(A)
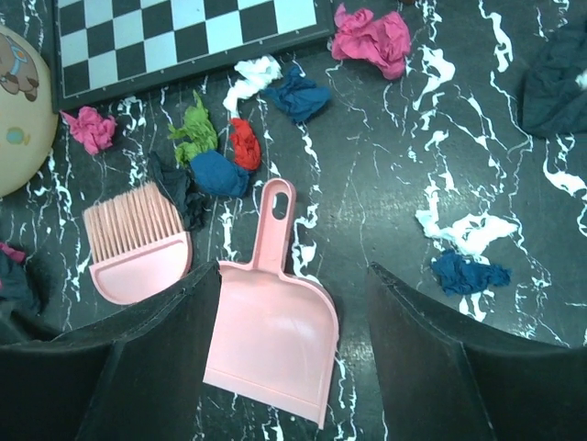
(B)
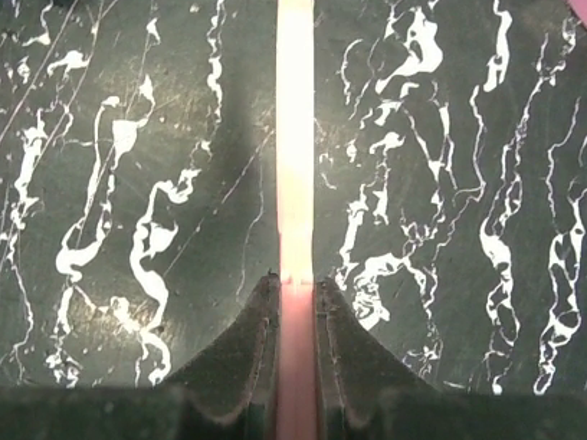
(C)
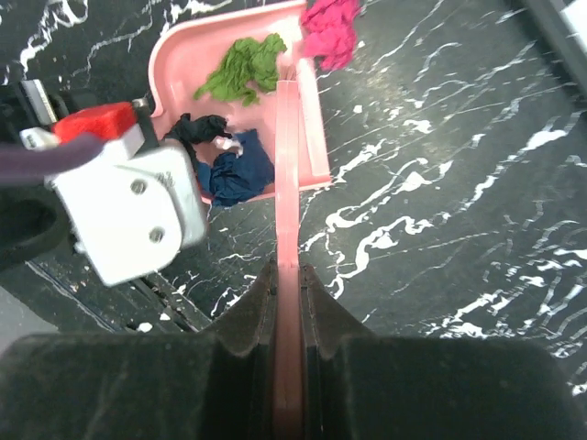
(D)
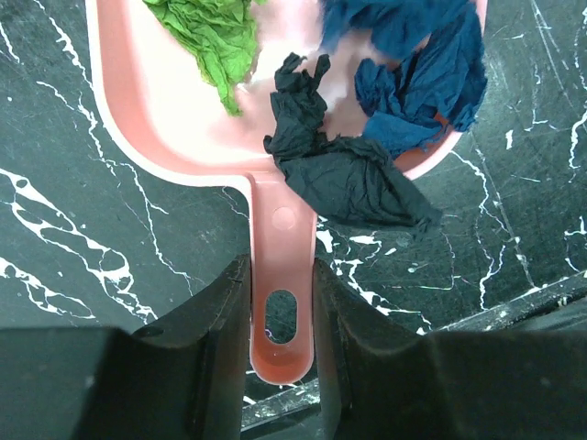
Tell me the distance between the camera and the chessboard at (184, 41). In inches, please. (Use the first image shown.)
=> Around 14.0 inches
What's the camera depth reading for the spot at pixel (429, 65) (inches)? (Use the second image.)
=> Around 13.8 inches
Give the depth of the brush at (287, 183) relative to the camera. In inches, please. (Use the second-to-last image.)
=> Around 5.4 inches
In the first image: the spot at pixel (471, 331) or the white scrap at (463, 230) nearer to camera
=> The spot at pixel (471, 331)
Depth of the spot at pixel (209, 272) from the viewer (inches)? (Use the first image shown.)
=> Around 5.2 inches
